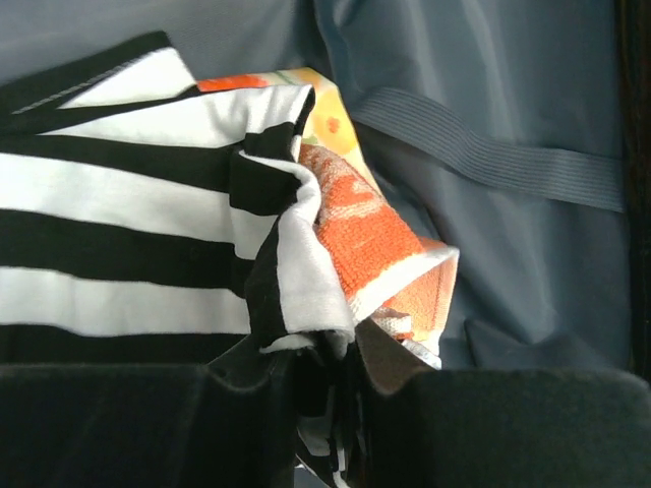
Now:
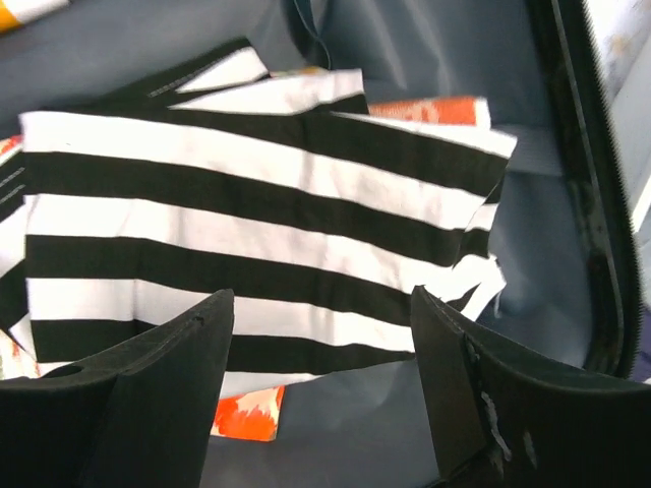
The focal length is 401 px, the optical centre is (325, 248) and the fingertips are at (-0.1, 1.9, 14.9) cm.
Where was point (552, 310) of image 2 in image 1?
[578, 342]
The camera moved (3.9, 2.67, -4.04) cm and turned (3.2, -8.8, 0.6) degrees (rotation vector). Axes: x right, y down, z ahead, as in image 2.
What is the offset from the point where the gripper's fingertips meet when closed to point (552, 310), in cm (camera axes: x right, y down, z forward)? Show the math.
In image 1: (578, 342)
Lens distortion: small
Without the rotation = (578, 342) rotated by (-3.2, 8.8, -0.6) degrees = (681, 376)
Shift in x = 681 − 552 = 129 px
Pixels from centre = 681 − 325 = 356 px
Depth = (focal length × move right − pixels from centre × move ahead) / shift = (401 × 3.9 − 356 × (-4.04)) / 129 = (1563.9 − (-1438.24)) / 129 = 3002.14 / 129 = 23.3 cm
Right of the camera = (x − centre x) × depth / focal length = (552 − 325) × 23.3 / 401 = 13.2 cm
Down from the camera = (y − centre y) × depth / focal length = (310 − 248) × 23.3 / 401 = 3.6 cm
From the fingertips = (right, down, depth) − fingertips = (13.2, 3.6, 23.3) − (-0.1, 1.9, 14.9) = (13.3, 1.7, 8.4) cm
If I closed now, would that point be between the fingertips? no
